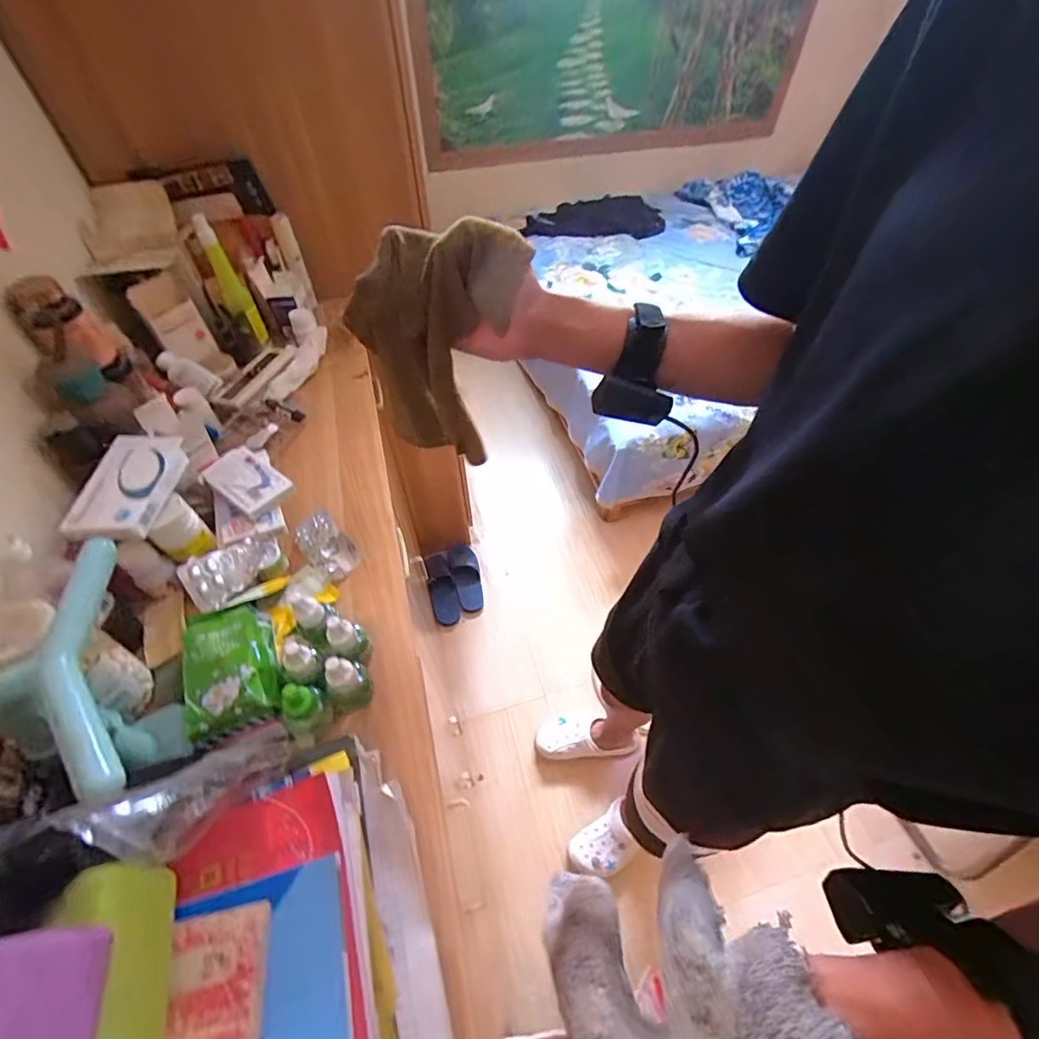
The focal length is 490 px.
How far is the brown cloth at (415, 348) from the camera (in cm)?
50.6
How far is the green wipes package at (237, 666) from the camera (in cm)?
50.0
